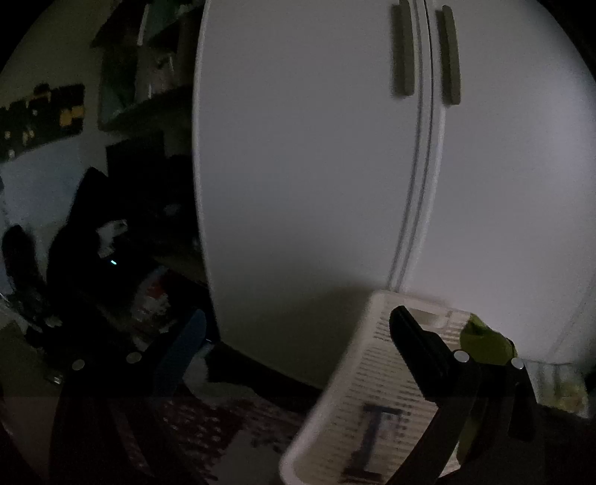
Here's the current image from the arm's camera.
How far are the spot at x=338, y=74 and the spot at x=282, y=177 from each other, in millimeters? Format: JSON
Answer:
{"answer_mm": 196}
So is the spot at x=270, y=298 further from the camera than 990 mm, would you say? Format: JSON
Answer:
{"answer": false}
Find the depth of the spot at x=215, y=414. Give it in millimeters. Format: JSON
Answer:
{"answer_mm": 550}
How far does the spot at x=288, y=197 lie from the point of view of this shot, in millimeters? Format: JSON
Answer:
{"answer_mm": 391}
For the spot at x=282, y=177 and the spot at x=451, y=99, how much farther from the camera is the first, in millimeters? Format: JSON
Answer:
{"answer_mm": 173}
